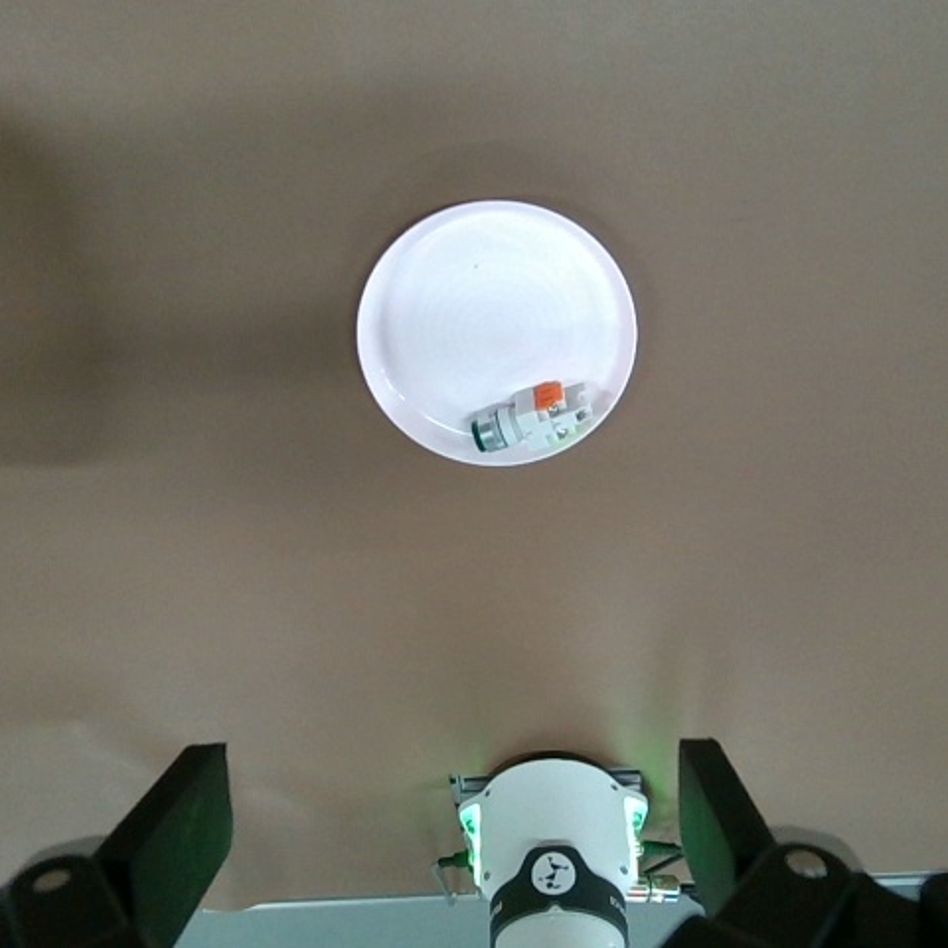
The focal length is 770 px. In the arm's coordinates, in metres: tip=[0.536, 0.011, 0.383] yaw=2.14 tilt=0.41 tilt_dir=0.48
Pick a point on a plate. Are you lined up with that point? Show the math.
Plate: pixel (496, 297)
Going straight down, the gripper lands at: (503, 270)
Error right in the image ≈ -0.005 m
Error up in the image ≈ -0.018 m
Image right, in the arm's axes = (cos(yaw), sin(yaw)) = (cos(2.14), sin(2.14)) = (-0.539, 0.842)
Image up, in the arm's axes = (-sin(yaw), cos(yaw)) = (-0.842, -0.539)
Move = error right × image right + error up × image up = -0.005 × (-0.539, 0.842) + (-0.018) × (-0.842, -0.539) = (0.018, 0.005) m
Target = tip + move = (0.536, 0.011) + (0.018, 0.005) = (0.554, 0.016) m
Length of the move = √(0.018² + 0.005²) = 0.019 m
Lined up (within 0.02 m)? 0.019 < 0.02, so yes
